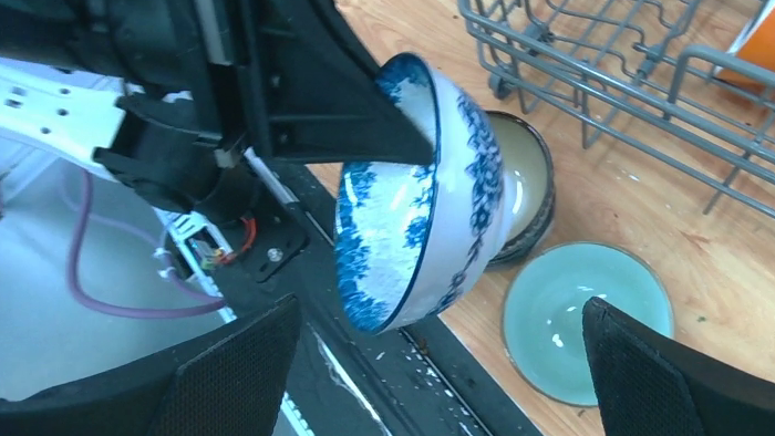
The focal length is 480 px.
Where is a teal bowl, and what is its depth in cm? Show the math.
Position in the image: (579, 271)
Opposite edges: (519, 372), (643, 261)
Span in pixels = sqrt((643 - 519)^2 + (372 - 261)^2) = 166 px
Physical span ≈ 11.9 cm
Depth = focal length * physical span / span in pixels = 480 * 11.9 / 166 = 34.4 cm
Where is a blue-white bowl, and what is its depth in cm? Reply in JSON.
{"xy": [438, 257], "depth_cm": 16.2}
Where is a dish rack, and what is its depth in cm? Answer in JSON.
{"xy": [602, 48], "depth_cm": 46.0}
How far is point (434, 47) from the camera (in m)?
0.515
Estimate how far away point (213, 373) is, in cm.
9.7
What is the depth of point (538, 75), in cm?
47.3
